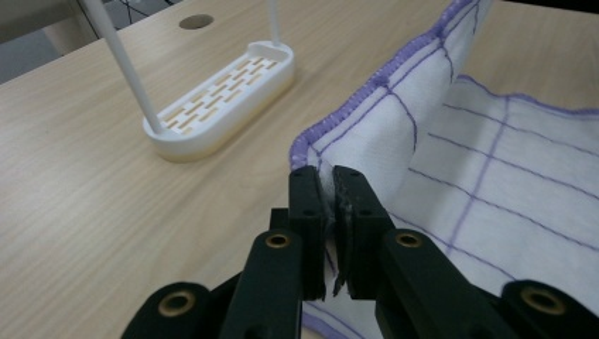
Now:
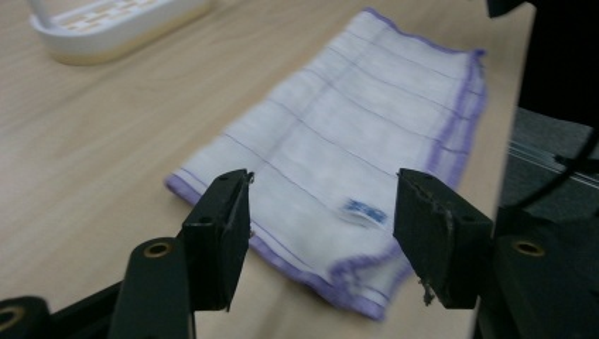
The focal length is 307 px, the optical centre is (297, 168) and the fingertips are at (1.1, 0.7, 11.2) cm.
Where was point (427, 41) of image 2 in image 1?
[538, 104]
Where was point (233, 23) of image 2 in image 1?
[321, 94]
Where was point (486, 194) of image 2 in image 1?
out of view
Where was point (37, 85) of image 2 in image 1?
[151, 190]
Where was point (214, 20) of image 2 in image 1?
[301, 92]
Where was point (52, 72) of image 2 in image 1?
[162, 173]
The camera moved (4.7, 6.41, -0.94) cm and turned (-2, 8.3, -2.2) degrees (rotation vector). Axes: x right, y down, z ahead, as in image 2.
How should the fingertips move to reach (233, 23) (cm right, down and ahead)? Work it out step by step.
In image 1: (321, 94)
Lens distortion: small
With the camera's turn undone = (321, 94) rotated by (2, -8.3, 2.2) degrees = (280, 83)
Disparity in y = 83 - 23 = 60 px
Pixels from centre = 83 - 168 = -85 px
Depth = (focal length * move down - pixels from centre * move ahead) / disparity = (307 * 6.41 - (-85) * (-0.94)) / 60 = (1967.87 - 79.9) / 60 = 1887.97 / 60 = 31.5 cm
Right of the camera = (x - centre x) * depth / focal length = (233 - 297) * 31.5 / 307 = -6.6 cm
Down from the camera = (y - centre y) * depth / focal length = (23 - 168) * 31.5 / 307 = -14.9 cm
From the fingertips = (right, down, depth) - fingertips = (-6.6, -14.9, 31.5) - (1.1, 0.7, 11.2) = (-7.7, -15.6, 20.3) cm
Between the fingers? no
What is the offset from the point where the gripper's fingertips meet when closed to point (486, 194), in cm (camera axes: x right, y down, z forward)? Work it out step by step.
In image 1: out of view, so can't triangulate
Depth ≈ 19.6 cm
Right of the camera = (x - centre x) * depth / focal length = (486 - 297) * 19.6 / 307 = 12.1 cm
Down from the camera = (y - centre y) * depth / focal length = (194 - 168) * 19.6 / 307 = 1.7 cm
From the fingertips = (right, down, depth) - fingertips = (12.1, 1.7, 19.6) - (1.1, 0.7, 11.2) = (11.0, 1.0, 8.4) cm
Between the fingers? no
